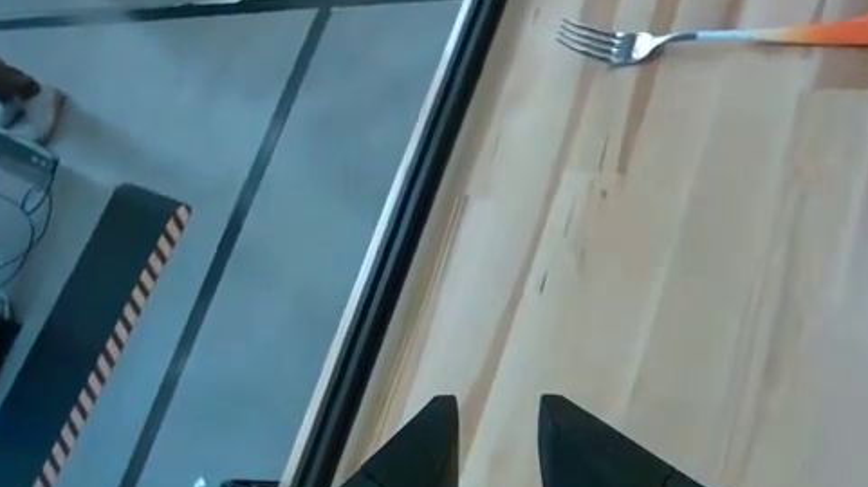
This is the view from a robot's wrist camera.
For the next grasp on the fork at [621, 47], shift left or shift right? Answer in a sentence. To grasp the fork at [621, 47], the jaws have to slide right.
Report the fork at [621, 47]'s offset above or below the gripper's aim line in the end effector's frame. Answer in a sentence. In the wrist view, the vertical jog that puts the tool tip in line with the fork at [621, 47] is 9.9 cm up.
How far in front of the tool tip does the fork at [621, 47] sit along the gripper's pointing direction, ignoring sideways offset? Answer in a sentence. The approach depth from the fingertips to the fork at [621, 47] is about 36.4 cm.
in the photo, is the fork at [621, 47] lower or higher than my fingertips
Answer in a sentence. The fork at [621, 47] is higher in the photo.
